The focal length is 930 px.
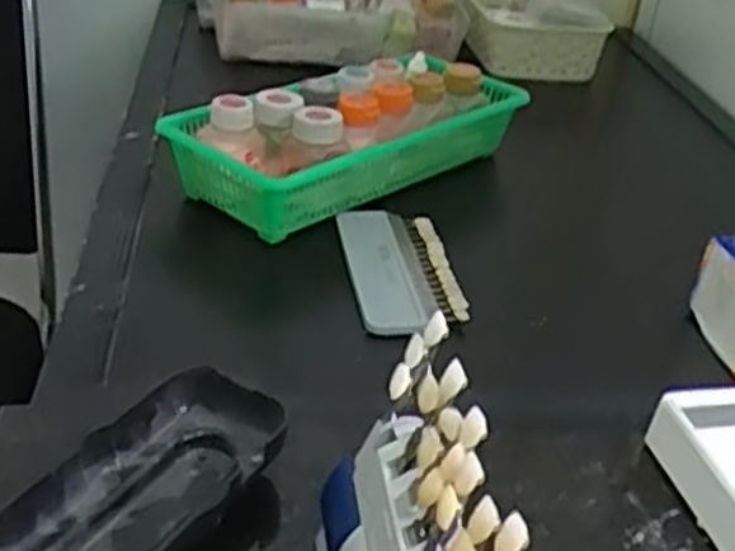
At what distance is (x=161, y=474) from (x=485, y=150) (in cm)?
50.8

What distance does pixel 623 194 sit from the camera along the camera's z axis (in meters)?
1.126

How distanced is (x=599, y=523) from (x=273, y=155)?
0.400 meters

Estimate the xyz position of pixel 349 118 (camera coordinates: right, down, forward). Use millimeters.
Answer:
(-13, -112, 661)

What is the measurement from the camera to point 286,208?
0.616m

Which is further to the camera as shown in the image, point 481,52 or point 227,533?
point 481,52

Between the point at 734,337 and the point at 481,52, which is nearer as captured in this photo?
the point at 734,337

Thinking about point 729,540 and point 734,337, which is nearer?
point 729,540

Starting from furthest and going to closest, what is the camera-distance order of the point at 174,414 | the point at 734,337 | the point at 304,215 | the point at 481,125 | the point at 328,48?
the point at 328,48 → the point at 481,125 → the point at 304,215 → the point at 734,337 → the point at 174,414

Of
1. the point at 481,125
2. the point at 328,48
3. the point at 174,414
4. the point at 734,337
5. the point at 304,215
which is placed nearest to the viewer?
the point at 174,414

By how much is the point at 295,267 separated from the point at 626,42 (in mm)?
750

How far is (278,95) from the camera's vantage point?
677 millimetres

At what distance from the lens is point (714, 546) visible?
1.122 ft

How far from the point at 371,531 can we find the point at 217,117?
43.4cm

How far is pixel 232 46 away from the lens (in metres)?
0.914

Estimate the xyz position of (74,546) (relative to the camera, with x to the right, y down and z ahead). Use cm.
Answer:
(-9.6, 8.9, 30.5)

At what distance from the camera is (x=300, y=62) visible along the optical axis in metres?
0.908

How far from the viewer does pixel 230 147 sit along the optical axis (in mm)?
656

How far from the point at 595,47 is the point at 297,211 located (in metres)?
0.494

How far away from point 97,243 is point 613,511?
39.4 cm

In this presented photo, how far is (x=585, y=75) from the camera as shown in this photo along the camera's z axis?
99.3 cm

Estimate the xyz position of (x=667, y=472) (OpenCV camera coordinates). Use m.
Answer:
(0.121, 0.080, 0.375)

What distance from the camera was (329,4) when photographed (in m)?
0.939
